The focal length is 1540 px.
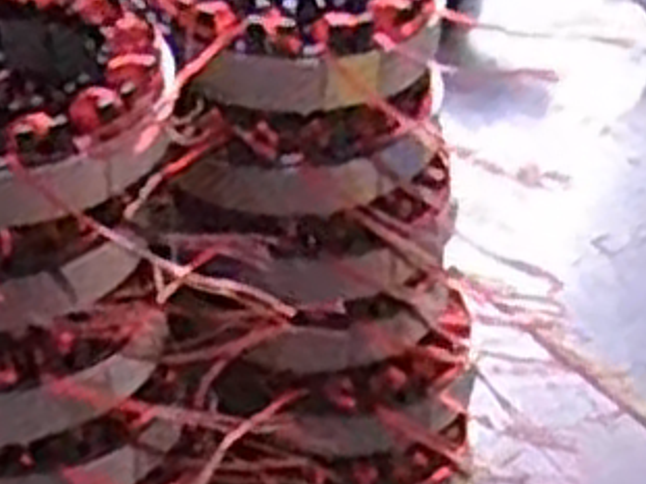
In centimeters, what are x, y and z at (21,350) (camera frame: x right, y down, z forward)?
(-7.6, 2.7, 38.9)

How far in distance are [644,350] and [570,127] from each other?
0.614 feet

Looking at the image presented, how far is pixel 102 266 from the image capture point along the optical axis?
0.370 m

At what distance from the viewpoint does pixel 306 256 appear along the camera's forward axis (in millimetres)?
443

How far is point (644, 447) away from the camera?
556 mm

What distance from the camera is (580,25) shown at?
0.860 meters

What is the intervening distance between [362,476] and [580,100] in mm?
355

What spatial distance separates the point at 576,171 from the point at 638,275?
8.6cm

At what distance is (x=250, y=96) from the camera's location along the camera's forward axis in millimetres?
407

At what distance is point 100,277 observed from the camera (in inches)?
14.54

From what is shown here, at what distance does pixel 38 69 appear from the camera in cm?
41.7

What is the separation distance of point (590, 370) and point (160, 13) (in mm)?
259

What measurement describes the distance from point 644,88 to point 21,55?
45.3 centimetres

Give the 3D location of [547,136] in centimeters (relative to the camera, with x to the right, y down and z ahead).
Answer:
(10.9, -5.2, 75.3)

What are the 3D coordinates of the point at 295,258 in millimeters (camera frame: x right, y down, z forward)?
(-8, 5, 443)

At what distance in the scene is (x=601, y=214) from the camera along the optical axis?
26.80 inches

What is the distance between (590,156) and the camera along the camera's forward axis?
0.730 metres

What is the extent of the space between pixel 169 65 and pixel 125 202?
4.2 cm
